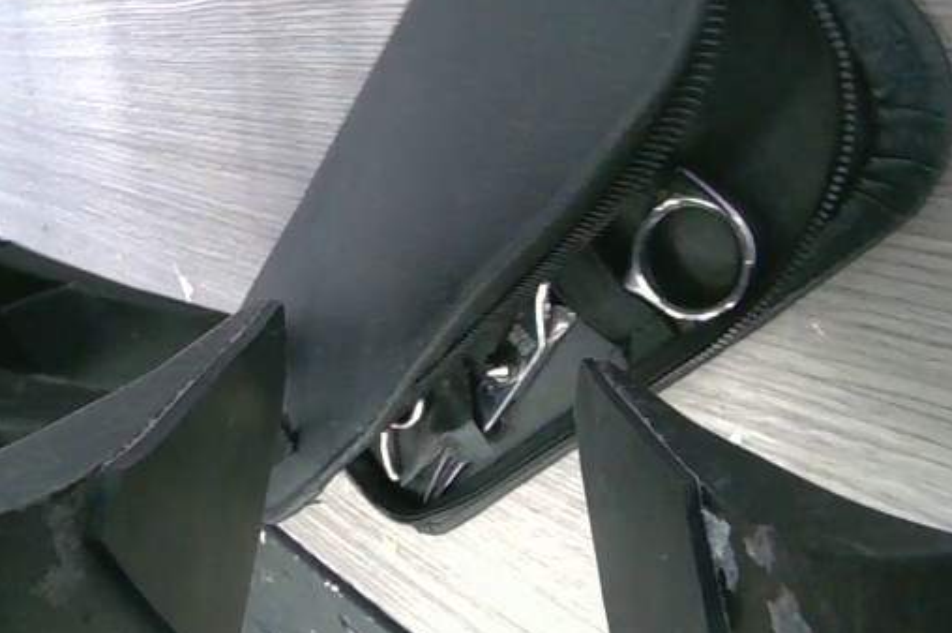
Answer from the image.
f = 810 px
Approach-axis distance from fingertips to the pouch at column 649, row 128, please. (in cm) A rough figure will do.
3 cm
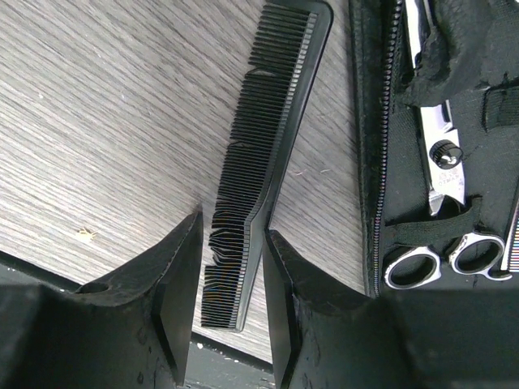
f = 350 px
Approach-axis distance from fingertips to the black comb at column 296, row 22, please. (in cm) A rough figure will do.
2 cm
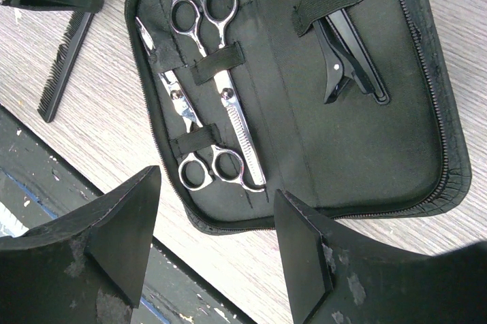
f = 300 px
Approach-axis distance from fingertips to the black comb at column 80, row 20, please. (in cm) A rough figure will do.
18 cm
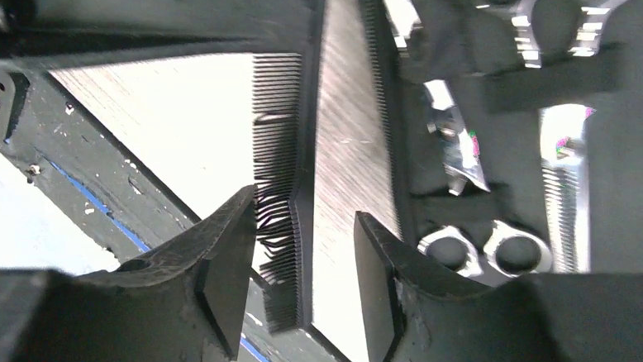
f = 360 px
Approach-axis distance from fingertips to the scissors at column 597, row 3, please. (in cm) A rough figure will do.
3 cm
